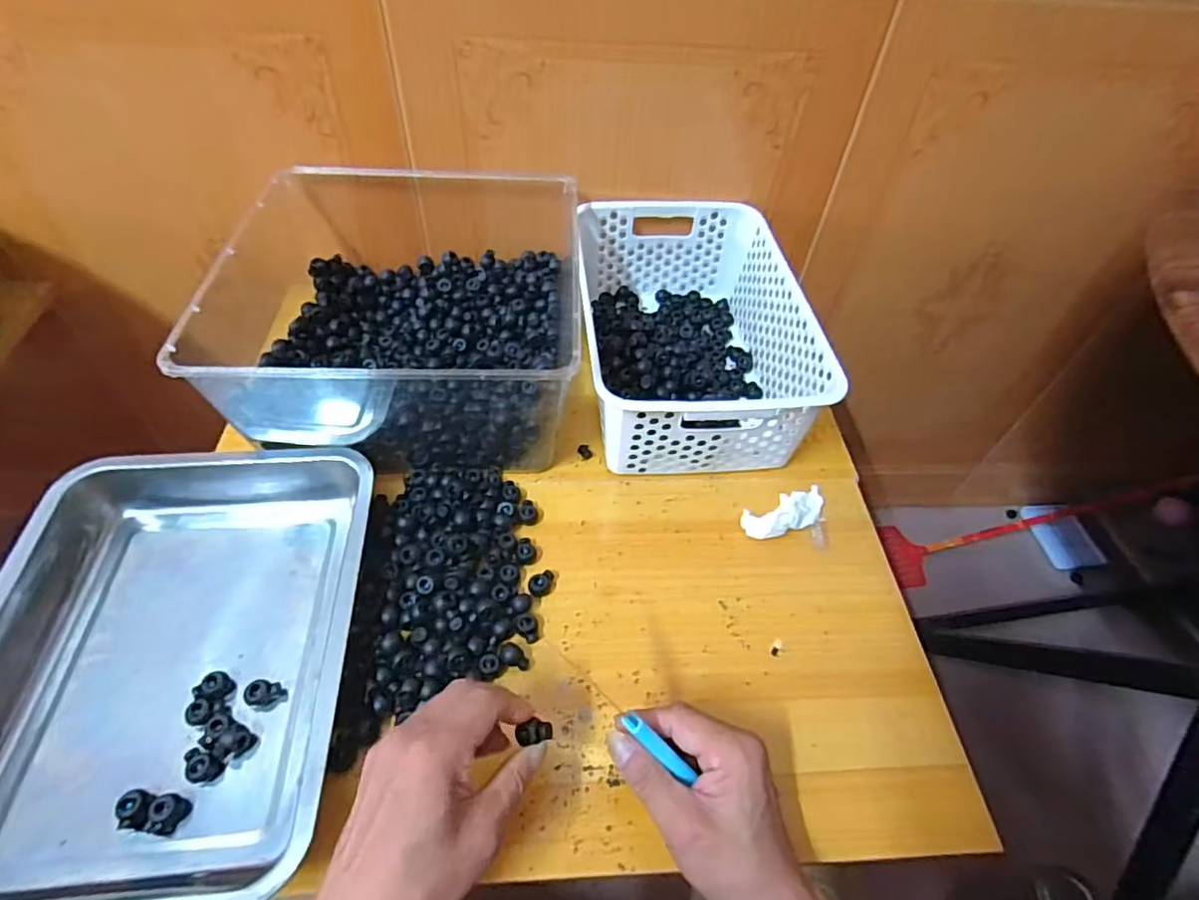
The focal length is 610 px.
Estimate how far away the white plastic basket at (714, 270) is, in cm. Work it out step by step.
Edges: (712, 200), (712, 473)
Real size: about 27.2 cm
Size in the image = 473 - 200 = 273 px
Distance = focal length * real size / size in the image = 610 * 27.2 / 273 = 60.8 cm
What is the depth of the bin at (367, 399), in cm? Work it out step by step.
Edges: (156, 355), (579, 355)
Real size: about 40.8 cm
Size in the image = 579 - 156 = 423 px
Distance = focal length * real size / size in the image = 610 * 40.8 / 423 = 58.8 cm
